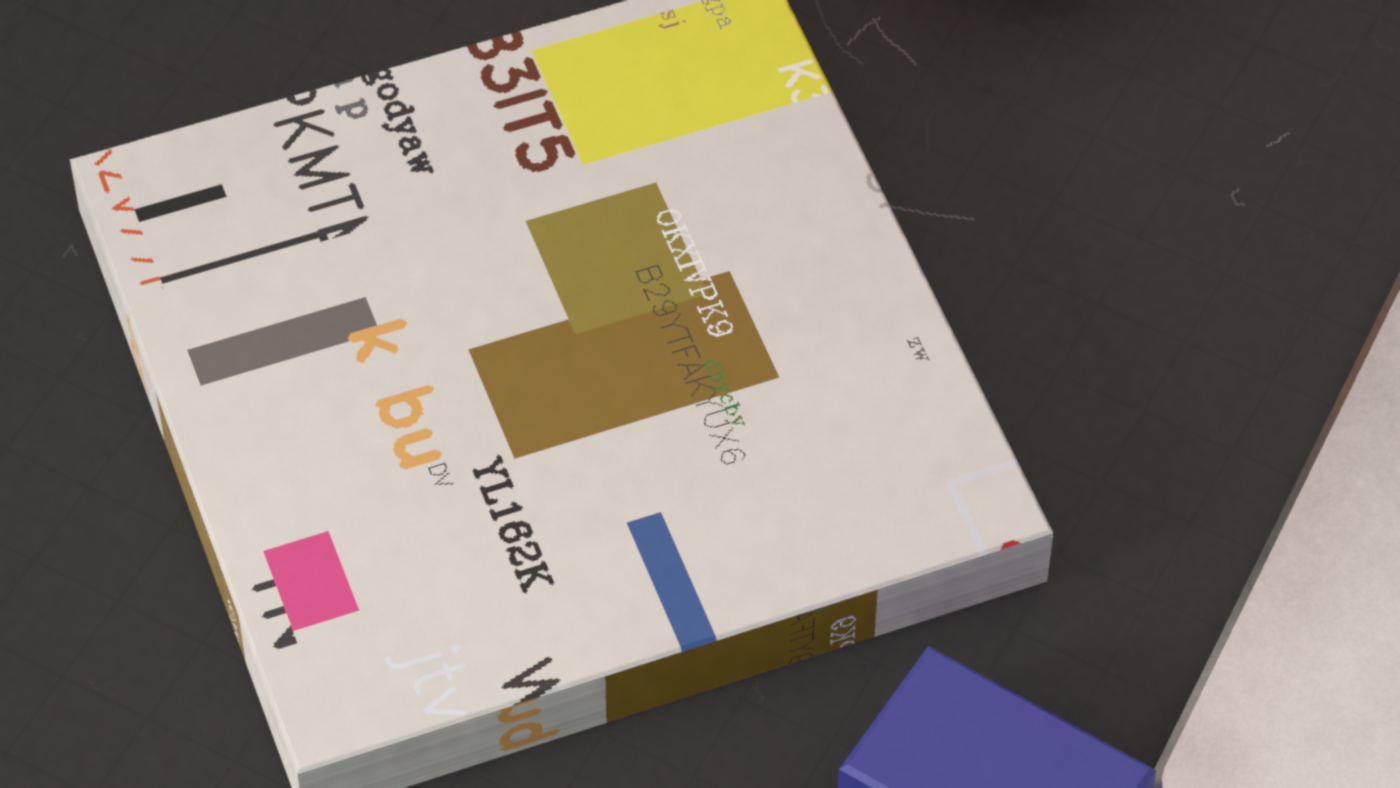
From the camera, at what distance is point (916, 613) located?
915 millimetres

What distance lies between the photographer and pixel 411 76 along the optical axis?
976 millimetres

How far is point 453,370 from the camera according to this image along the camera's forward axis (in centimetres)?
93.1

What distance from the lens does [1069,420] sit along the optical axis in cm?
94.9

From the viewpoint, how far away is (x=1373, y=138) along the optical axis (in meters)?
0.99

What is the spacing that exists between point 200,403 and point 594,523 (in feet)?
0.29

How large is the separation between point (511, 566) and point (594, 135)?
114 mm

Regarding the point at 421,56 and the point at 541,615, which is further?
the point at 421,56

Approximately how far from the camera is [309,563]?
0.90m

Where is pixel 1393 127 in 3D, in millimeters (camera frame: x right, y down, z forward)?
(157, -60, 995)

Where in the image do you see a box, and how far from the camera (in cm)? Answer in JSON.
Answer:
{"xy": [550, 385], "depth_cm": 92.9}

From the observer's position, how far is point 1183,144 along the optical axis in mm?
992

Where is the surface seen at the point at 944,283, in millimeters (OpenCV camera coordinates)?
(54, -24, 969)

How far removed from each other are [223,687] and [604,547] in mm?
84

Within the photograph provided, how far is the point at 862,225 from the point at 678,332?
4.9cm

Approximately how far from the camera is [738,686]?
910mm

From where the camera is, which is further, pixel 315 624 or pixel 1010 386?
pixel 1010 386
